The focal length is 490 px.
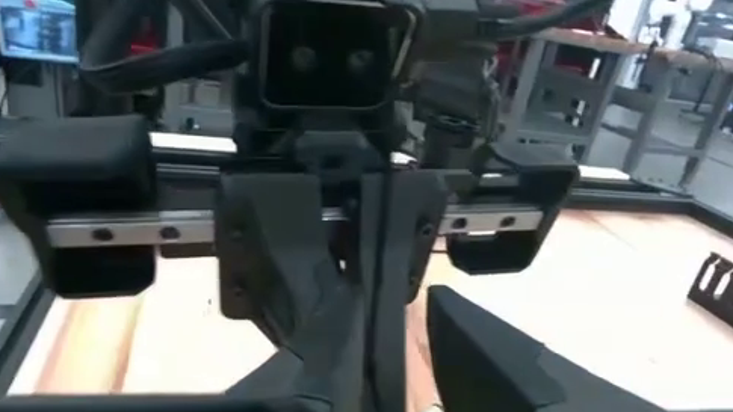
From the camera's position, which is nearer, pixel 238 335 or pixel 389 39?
pixel 389 39

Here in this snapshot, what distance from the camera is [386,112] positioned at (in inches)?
6.70

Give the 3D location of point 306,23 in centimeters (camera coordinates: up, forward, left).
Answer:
(5.4, 14.5, 1.8)

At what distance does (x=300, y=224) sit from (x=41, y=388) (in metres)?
0.19

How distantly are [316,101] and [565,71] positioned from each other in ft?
10.77

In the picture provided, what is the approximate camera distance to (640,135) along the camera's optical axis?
10.374 feet

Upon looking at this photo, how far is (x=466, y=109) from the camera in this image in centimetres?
53.7

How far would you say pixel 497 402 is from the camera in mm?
69

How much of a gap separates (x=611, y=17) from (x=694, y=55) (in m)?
0.51

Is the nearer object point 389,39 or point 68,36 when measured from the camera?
point 389,39

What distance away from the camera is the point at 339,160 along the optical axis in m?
0.16

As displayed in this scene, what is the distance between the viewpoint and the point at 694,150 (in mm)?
3374

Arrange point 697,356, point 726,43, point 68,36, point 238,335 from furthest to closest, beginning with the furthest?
point 726,43, point 68,36, point 697,356, point 238,335

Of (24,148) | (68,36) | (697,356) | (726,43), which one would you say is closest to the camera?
(24,148)

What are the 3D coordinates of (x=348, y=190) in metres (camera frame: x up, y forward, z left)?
(0.005, 0.161, 0.006)

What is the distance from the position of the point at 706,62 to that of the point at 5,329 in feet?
11.55

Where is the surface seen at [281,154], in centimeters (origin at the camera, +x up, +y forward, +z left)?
(1.8, 16.7, 2.9)

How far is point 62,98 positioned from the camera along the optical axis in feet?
6.42

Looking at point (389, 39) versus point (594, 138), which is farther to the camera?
point (594, 138)

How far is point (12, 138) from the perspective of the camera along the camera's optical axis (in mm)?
140

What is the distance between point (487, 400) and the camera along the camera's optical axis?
72 mm

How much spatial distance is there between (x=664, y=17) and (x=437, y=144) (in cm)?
298.9

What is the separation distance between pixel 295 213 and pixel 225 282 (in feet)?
0.13
